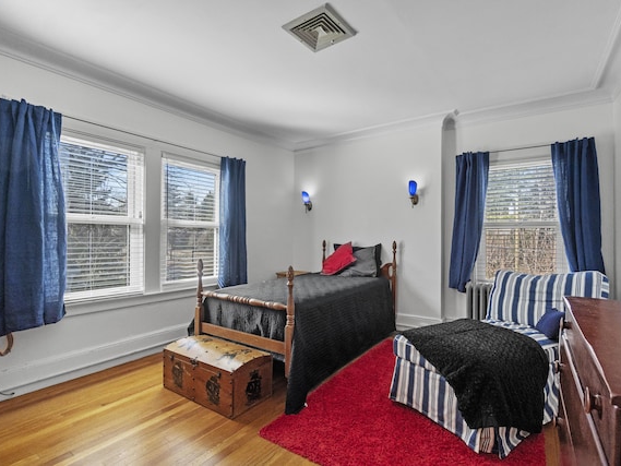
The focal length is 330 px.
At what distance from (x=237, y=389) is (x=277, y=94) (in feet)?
8.44

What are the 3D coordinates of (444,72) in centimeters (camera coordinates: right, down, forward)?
(112, -134, 277)

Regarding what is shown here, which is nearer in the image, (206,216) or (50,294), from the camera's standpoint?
(50,294)

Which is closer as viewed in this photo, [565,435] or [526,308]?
[565,435]

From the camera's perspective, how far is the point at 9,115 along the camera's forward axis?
2.37m

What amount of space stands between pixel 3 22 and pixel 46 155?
84 centimetres

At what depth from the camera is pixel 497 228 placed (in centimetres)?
359

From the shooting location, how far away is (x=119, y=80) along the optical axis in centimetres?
290

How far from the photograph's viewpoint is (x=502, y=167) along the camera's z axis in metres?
3.54

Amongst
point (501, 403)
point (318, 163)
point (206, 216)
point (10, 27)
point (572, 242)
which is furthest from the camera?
point (318, 163)

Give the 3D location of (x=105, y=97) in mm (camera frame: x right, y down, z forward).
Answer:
(-1776, -1173, 2942)

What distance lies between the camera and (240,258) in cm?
402

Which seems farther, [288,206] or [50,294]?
[288,206]

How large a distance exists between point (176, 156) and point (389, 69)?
226 cm

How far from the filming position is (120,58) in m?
2.59

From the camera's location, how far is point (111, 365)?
2968 mm

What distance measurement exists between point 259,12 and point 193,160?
1996 mm

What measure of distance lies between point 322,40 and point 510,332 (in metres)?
2.31

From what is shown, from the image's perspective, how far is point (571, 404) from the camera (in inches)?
43.1

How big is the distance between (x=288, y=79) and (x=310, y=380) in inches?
96.3

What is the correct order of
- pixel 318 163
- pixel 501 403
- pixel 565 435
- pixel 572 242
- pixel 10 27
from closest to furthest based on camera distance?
pixel 565 435 → pixel 501 403 → pixel 10 27 → pixel 572 242 → pixel 318 163

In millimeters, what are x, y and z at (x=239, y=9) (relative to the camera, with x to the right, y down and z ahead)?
(-422, -1336, 2010)

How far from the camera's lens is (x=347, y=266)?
404 centimetres
